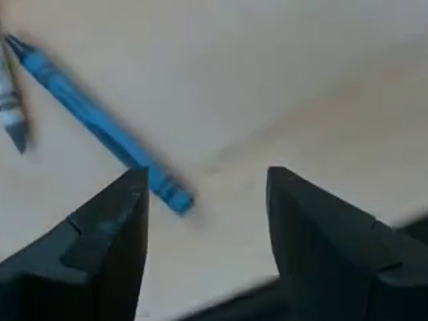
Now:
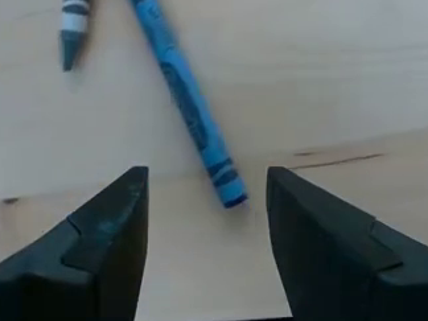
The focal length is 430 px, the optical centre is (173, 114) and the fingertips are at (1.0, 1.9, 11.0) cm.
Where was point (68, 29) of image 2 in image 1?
[9, 123]
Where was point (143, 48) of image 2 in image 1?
[68, 117]
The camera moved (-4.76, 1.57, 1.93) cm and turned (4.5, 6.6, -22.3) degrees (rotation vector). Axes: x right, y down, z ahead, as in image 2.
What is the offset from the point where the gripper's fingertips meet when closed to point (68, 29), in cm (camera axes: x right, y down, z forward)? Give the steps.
Same point in image 1: (9, 123)
Lens distortion: small
Without the rotation = (9, 123) rotated by (-4.5, -6.6, 22.3) degrees = (-46, 81)
Shift in x = -46 − 68 = -114 px
Pixels from centre = -46 − 173 = -219 px
Depth = (focal length × move right − pixels from centre × move ahead) / shift = (430 × (-4.76) − (-219) × 1.93) / (-114) = (-2046.8 − (-422.67)) / (-114) = -1624.13 / (-114) = 14.2 cm
Right of the camera = (x − centre x) × depth / focal length = (68 − 173) × 14.2 / 430 = -3.5 cm
Down from the camera = (y − centre y) × depth / focal length = (29 − 114) × 14.2 / 430 = -2.8 cm
Offset = (right, down, depth) − fingertips = (-3.5, -2.8, 14.2) − (1.0, 1.9, 11.0) = (-4.5, -4.7, 3.2) cm
Between the fingers? no
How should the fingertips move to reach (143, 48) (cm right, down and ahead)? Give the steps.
Same point in image 1: (68, 117)
Lens distortion: small
Without the rotation = (68, 117) rotated by (-4.5, -6.6, 22.3) degrees = (15, 99)
Shift in x = 15 − 143 = -128 px
Pixels from centre = 15 − 173 = -158 px
Depth = (focal length × move right − pixels from centre × move ahead) / shift = (430 × (-4.76) − (-158) × 1.93) / (-128) = (-2046.8 − (-304.94)) / (-128) = -1741.86 / (-128) = 13.6 cm
Right of the camera = (x − centre x) × depth / focal length = (143 − 173) × 13.6 / 430 = -0.9 cm
Down from the camera = (y − centre y) × depth / focal length = (48 − 114) × 13.6 / 430 = -2.1 cm
Offset = (right, down, depth) − fingertips = (-0.9, -2.1, 13.6) − (1.0, 1.9, 11.0) = (-1.9, -4.0, 2.6) cm
Between the fingers? no
